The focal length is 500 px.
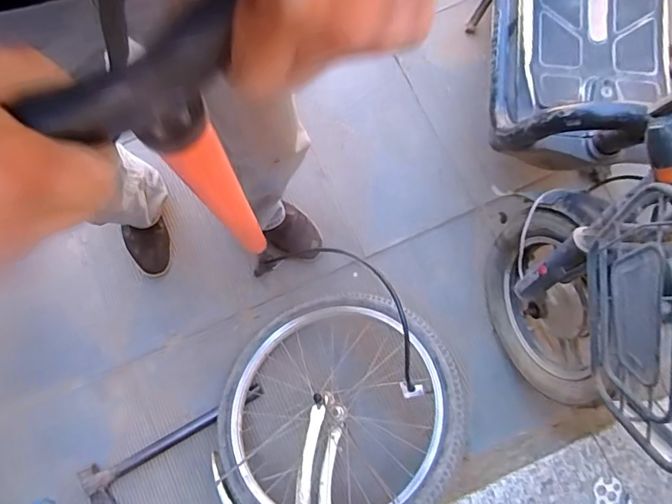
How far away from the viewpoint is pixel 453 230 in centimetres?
120.1

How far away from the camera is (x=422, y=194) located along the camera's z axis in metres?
1.20

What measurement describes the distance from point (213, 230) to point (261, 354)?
1.006 ft

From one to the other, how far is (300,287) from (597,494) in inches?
25.79

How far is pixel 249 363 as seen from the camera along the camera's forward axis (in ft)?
3.35

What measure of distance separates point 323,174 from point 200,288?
0.39 meters

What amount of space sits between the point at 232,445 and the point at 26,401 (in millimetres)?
498

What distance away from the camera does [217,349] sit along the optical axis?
3.535 ft

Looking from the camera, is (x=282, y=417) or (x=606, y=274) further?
(x=282, y=417)

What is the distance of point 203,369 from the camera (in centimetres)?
106.6

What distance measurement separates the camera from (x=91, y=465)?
98.5cm

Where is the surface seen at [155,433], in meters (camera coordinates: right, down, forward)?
(-0.386, 0.385, 1.017)

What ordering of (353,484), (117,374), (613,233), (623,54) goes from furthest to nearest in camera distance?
1. (117,374)
2. (623,54)
3. (353,484)
4. (613,233)

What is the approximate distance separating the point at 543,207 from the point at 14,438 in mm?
1154

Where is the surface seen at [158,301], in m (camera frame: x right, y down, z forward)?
(-0.412, 0.114, 1.102)

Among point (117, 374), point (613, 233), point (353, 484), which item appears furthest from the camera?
point (117, 374)

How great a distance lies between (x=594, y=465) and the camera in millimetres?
921

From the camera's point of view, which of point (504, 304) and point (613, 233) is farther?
point (504, 304)

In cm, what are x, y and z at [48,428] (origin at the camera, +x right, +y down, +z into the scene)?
(-63.1, 38.4, 101.4)

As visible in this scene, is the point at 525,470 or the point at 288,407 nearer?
the point at 525,470

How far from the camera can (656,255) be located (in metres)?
0.59

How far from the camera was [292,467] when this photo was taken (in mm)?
917

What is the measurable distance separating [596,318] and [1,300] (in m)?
1.18
